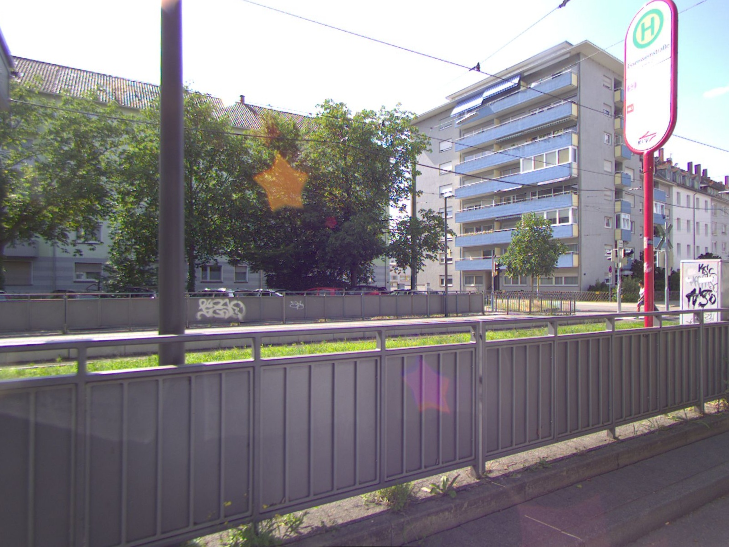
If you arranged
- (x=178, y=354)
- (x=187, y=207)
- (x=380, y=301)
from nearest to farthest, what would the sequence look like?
1. (x=178, y=354)
2. (x=380, y=301)
3. (x=187, y=207)

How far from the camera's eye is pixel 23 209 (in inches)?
811

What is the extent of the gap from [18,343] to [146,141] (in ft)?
30.0

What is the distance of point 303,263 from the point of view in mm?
29275

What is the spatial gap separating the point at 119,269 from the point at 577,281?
3736cm

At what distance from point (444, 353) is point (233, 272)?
3270 cm

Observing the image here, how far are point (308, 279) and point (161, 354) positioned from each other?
18.9 m

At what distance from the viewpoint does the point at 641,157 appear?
13.7 feet

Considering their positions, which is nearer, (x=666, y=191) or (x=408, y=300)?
(x=408, y=300)

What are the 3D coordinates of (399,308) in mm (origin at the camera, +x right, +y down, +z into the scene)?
(1294, 1233, 16357)

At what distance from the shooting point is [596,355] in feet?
11.3

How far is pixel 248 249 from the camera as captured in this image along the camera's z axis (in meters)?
23.7

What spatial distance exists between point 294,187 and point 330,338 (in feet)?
50.0

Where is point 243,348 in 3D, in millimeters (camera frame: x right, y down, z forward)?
(-2590, 1539, 9646)

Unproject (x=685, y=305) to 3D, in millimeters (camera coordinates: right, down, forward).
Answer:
(3001, 289, 4143)

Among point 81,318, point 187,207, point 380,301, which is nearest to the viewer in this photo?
point 81,318

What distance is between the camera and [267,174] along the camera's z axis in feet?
84.0

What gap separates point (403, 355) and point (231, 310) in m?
6.45

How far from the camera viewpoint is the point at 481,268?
50902mm

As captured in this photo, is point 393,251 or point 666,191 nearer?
point 393,251

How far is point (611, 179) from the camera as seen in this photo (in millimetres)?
45413

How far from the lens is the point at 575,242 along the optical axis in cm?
4179

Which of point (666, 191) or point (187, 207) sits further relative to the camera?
point (666, 191)
